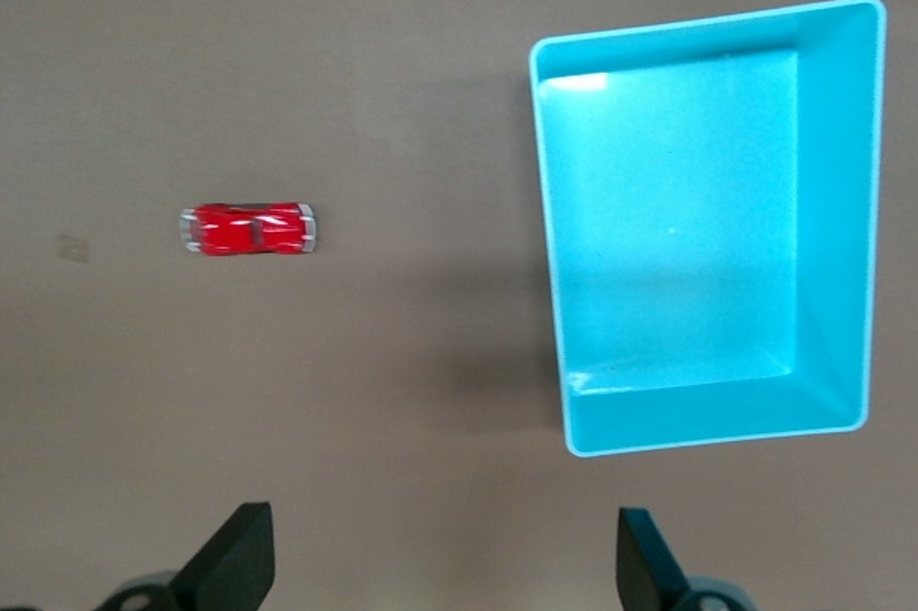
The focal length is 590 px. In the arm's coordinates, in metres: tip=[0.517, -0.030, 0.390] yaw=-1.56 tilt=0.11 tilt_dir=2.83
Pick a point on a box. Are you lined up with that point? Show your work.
Box: at (675, 216)
Going straight down, the gripper lands at: (488, 280)
Error right in the picture ≈ 0.169 m
Error up in the picture ≈ 0.059 m
Picture right, in the arm's axes = (cos(yaw), sin(yaw)) = (cos(-1.56), sin(-1.56)) = (0.011, -1.000)
Picture up, in the arm's axes = (-sin(yaw), cos(yaw)) = (1.000, 0.011)
Move = error right × picture right + error up × picture up = 0.169 × (0.011, -1.000) + 0.059 × (1.000, 0.011) = (0.061, -0.168) m
Goal = tip + move = (0.517, -0.030) + (0.061, -0.168) = (0.578, -0.198) m
Distance to move = √(0.061² + (-0.168)²) = 0.179 m
Lined up (within 0.02 m)? 0.179 ≥ 0.02, so no
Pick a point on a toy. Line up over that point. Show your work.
Toy: at (251, 229)
Going straight down, the gripper lands at: (488, 280)
Error right in the picture ≈ -0.199 m
Error up in the picture ≈ 0.053 m
Picture right, in the arm's axes = (cos(yaw), sin(yaw)) = (cos(-1.56), sin(-1.56)) = (0.011, -1.000)
Picture up, in the arm's axes = (-sin(yaw), cos(yaw)) = (1.000, 0.011)
Move = error right × picture right + error up × picture up = -0.199 × (0.011, -1.000) + 0.053 × (1.000, 0.011) = (0.051, 0.200) m
Goal = tip + move = (0.517, -0.030) + (0.051, 0.200) = (0.568, 0.170) m
Distance to move = √(0.051² + 0.200²) = 0.206 m
Lined up before the move (within 0.02 m)? 0.206 ≥ 0.02, so no
